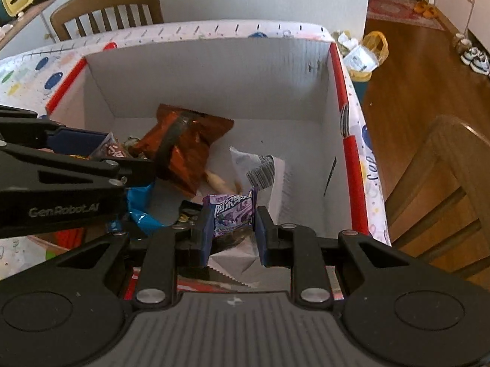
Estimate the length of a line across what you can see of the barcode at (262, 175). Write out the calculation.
Actual size ~ 2.6 cm
Opposite edges: (252, 186), (274, 164)
Size in the image = sqrt((274 - 252)**2 + (186 - 164)**2) = 31 px
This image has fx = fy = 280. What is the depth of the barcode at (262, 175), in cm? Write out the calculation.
Depth = focal length * actual size / size in the image = 280 * 2.6 / 31 = 23.5 cm
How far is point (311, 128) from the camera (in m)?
0.301
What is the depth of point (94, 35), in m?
0.539
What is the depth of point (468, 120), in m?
1.172
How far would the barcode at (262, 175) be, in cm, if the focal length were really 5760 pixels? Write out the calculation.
Depth = focal length * actual size / size in the image = 5760 * 2.6 / 31 = 483.1 cm
